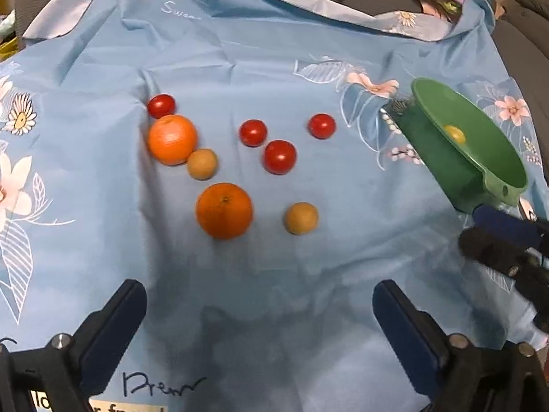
Operator: Does moving the small orange fruit at (173, 134) to the image centre require decreasing its x-coordinate?
Robot: no
Operator: An instruction says 'move ___ from the small tan round fruit at (301, 217) to reach the small orange fruit at (173, 134)' in the camera's view. Which word would make it wrong, left or right?
Robot: right
Operator: Turn the image a quarter turn counterclockwise. Which of the small tan round fruit at (301, 217) or the small orange fruit at (173, 134) would then be further left?
Robot: the small orange fruit
Operator: Turn the image upside down: which of the small tan round fruit at (301, 217) or the small orange fruit at (173, 134) would now appear higher?
Robot: the small tan round fruit
